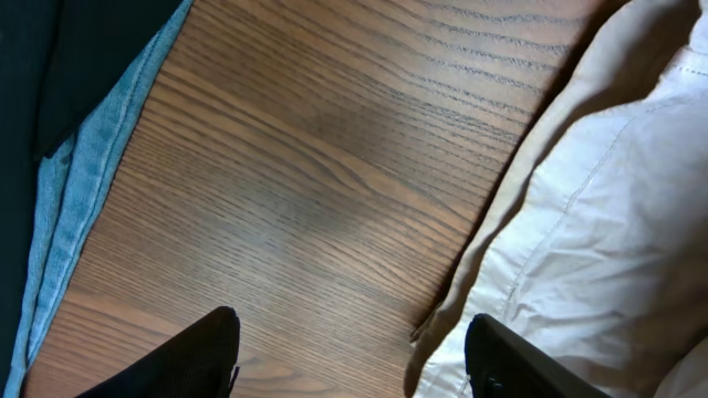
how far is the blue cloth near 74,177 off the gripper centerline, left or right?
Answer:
left 15.6 centimeters
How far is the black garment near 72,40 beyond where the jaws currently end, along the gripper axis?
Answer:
around 10.9 centimeters
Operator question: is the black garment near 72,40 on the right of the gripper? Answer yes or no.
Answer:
no
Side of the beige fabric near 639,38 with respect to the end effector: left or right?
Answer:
right
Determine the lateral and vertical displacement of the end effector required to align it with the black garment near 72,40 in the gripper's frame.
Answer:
left 13.0 centimeters; up 6.6 centimeters
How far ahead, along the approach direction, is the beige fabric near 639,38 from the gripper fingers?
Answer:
around 11.9 centimeters
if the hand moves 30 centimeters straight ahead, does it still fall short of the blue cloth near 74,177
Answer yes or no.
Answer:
no
